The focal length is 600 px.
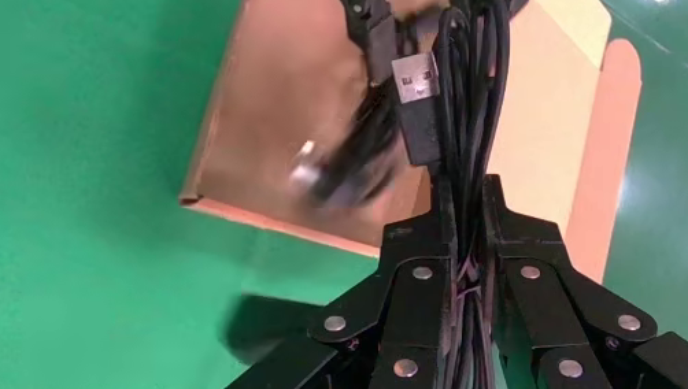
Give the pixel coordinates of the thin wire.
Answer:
(465, 104)

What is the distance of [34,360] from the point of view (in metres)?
0.35

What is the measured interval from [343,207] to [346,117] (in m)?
0.07

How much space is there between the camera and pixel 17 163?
35.1 cm

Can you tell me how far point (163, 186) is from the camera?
38.3 cm

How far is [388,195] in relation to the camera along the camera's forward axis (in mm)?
445

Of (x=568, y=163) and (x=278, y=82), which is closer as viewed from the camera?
(x=278, y=82)

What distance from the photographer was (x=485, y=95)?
144mm

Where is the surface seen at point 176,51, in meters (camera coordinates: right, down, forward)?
(-0.102, -0.089, 0.387)

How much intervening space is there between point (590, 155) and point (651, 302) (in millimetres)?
178

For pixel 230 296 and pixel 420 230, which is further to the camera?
pixel 230 296

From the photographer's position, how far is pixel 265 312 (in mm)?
408

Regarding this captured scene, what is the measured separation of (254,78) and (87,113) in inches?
3.99

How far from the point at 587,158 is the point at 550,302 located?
1.568ft

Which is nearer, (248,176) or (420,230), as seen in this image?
(420,230)

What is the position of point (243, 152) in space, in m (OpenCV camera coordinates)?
(-0.064, -0.027, 0.405)

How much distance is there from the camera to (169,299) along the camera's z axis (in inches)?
15.08

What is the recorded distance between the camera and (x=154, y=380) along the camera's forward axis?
380mm
